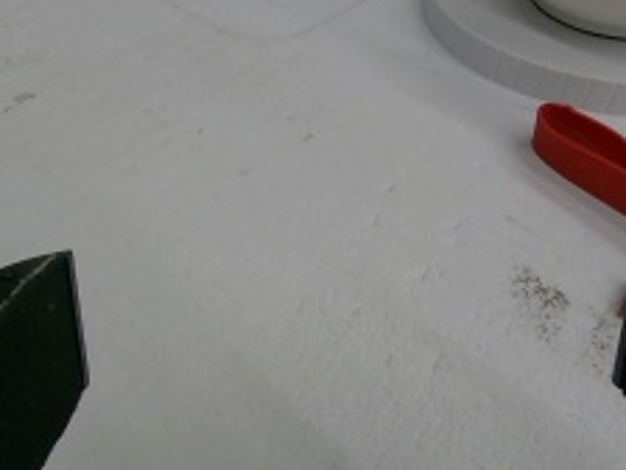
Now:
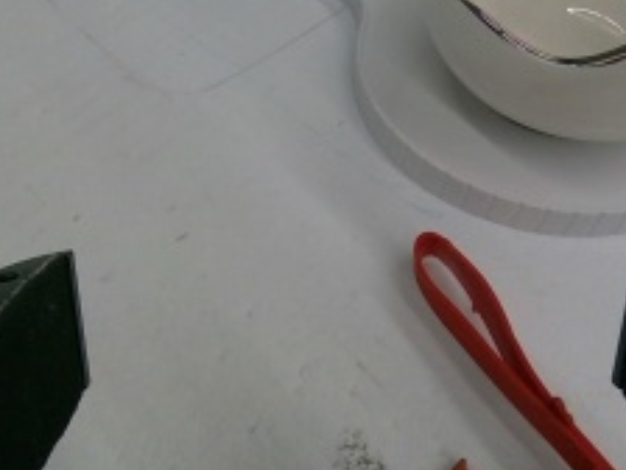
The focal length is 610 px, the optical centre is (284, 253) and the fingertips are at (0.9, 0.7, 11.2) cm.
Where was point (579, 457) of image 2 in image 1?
out of view
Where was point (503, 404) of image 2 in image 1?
out of view
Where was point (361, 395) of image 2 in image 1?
[519, 241]
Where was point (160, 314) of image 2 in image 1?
[305, 195]
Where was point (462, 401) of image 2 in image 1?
[615, 237]
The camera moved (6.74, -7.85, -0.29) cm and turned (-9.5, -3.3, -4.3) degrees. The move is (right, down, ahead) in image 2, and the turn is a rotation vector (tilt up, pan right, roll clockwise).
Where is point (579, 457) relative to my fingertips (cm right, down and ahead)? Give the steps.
In image 1: out of view, so can't triangulate
Depth: about 17.7 cm
Right of the camera = (x - centre x) * depth / focal length = (579 - 284) * 17.7 / 610 = 8.6 cm
Down from the camera = (y - centre y) * depth / focal length = (457 - 253) * 17.7 / 610 = 5.9 cm
Offset = (right, down, depth) - fingertips = (8.6, 5.9, 17.7) - (0.9, 0.7, 11.2) = (7.7, 5.2, 6.5) cm
Would closing now pinch that exact spot? no
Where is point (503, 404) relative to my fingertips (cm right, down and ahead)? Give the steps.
In image 1: out of view, so can't triangulate
Depth: about 19.9 cm
Right of the camera = (x - centre x) * depth / focal length = (503 - 284) * 19.9 / 610 = 7.1 cm
Down from the camera = (y - centre y) * depth / focal length = (404 - 253) * 19.9 / 610 = 4.9 cm
Offset = (right, down, depth) - fingertips = (7.1, 4.9, 19.9) - (0.9, 0.7, 11.2) = (6.2, 4.2, 8.7) cm
Would closing now pinch that exact spot? no
